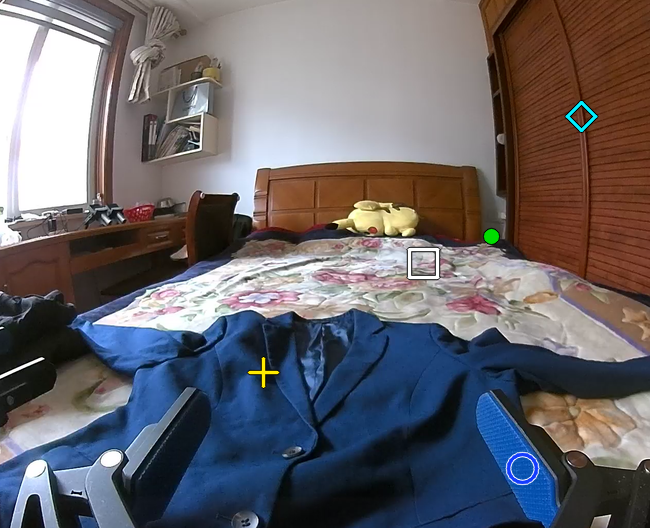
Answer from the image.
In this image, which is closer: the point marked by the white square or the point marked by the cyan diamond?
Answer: point marked by the cyan diamond
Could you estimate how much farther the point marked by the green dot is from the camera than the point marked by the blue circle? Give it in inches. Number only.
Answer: 72.2
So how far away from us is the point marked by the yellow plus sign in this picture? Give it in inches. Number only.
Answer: 15.2
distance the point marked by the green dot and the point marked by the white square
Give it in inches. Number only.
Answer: 37.7
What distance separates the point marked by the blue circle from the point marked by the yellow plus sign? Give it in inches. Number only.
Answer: 14.2
